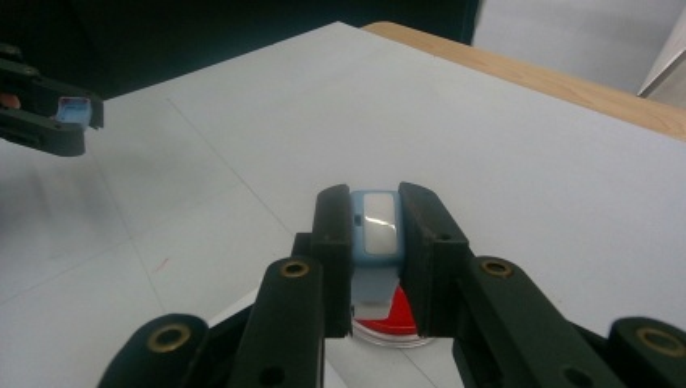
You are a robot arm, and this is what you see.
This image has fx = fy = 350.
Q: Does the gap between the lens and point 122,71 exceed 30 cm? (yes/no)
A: Yes.
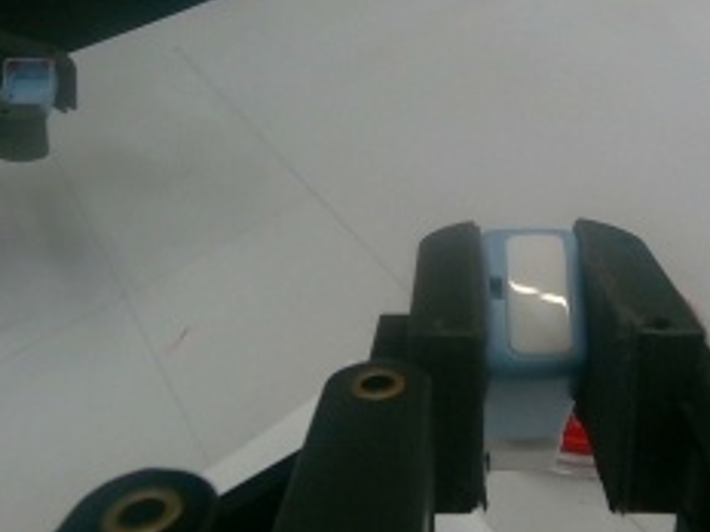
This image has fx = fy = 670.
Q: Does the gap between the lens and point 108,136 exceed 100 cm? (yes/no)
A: No.
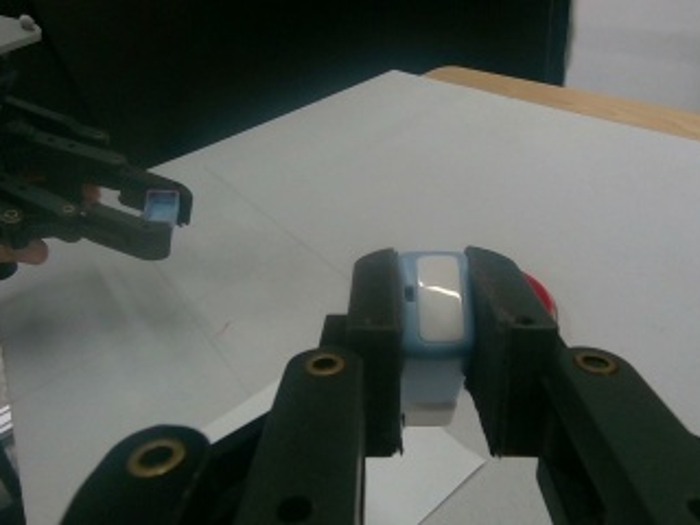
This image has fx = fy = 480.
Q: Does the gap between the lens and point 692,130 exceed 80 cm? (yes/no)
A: No.
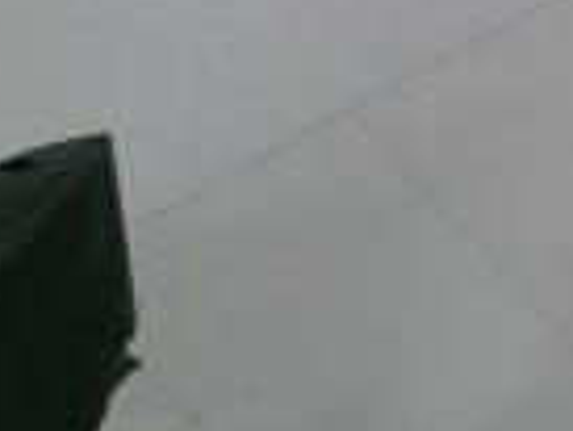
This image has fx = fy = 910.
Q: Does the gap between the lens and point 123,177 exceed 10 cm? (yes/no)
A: Yes.
